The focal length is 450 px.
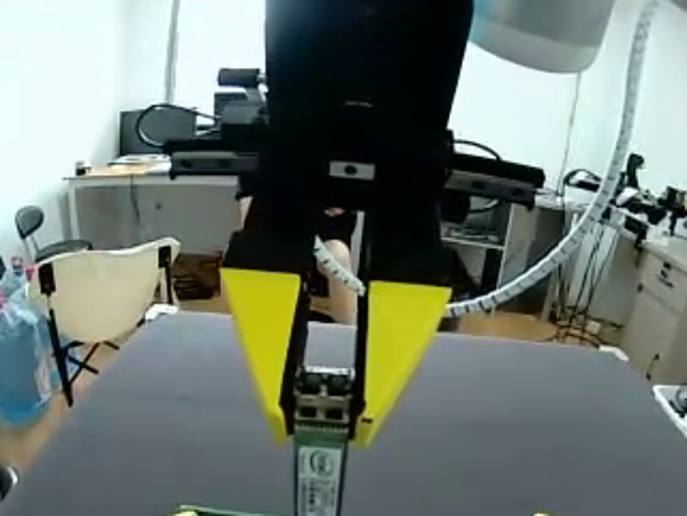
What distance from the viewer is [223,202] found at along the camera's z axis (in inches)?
112.12

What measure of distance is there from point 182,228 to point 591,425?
113.06 inches

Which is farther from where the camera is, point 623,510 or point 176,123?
point 176,123

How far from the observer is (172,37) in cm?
280.8

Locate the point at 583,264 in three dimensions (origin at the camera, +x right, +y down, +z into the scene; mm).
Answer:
(1385, -18, 2369)

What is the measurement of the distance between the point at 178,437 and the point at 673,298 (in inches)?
74.78

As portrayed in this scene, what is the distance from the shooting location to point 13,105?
1850 millimetres

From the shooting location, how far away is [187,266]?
9.643 feet

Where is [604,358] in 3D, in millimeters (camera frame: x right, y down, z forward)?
(376, 129, 558)

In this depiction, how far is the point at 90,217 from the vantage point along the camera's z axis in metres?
2.656

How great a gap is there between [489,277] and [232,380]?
2444mm

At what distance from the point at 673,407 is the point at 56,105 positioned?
3506mm

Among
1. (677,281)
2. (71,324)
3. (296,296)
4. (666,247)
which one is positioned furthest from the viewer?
(666,247)

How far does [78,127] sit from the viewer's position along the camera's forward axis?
8.032 feet

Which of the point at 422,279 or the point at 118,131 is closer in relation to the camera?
the point at 422,279

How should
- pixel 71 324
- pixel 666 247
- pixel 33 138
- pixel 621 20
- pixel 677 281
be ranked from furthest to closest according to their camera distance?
pixel 621 20, pixel 33 138, pixel 666 247, pixel 677 281, pixel 71 324

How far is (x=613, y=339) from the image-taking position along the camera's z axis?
218.9 cm

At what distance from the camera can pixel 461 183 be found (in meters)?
0.170

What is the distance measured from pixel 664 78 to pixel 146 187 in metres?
3.545

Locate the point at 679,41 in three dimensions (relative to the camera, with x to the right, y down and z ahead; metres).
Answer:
(2.221, -1.671, 2.213)

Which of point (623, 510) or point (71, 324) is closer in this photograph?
point (623, 510)

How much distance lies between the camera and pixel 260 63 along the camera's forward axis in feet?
9.400

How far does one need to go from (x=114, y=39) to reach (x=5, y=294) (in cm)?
206.4
